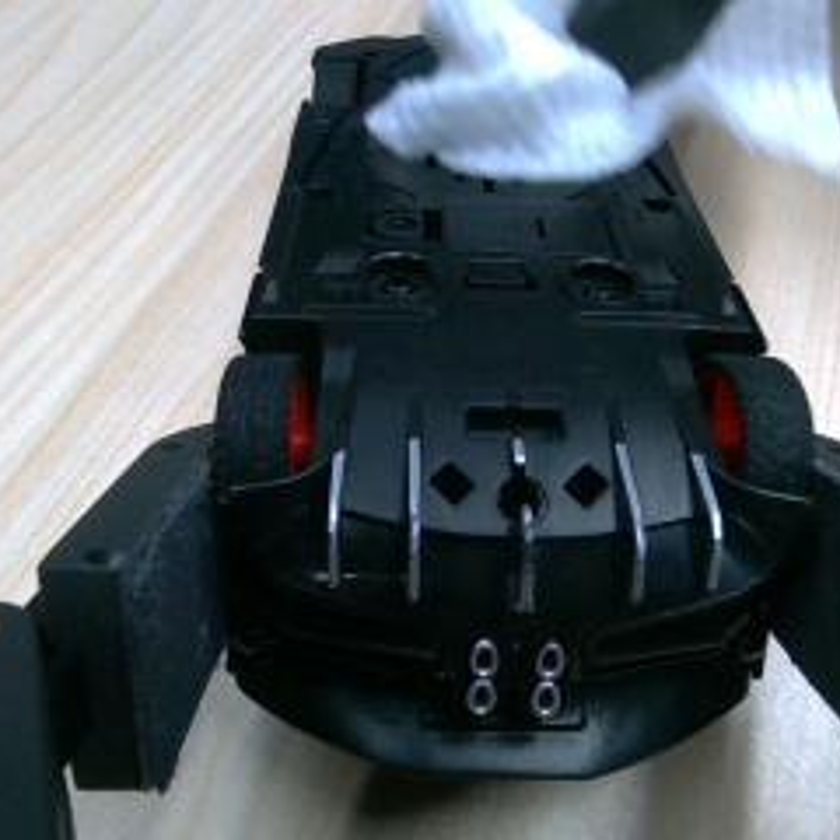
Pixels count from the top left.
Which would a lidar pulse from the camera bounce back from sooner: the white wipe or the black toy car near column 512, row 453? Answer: the black toy car
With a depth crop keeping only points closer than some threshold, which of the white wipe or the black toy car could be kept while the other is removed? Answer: the black toy car
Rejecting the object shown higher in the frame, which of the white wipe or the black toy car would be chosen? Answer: the black toy car
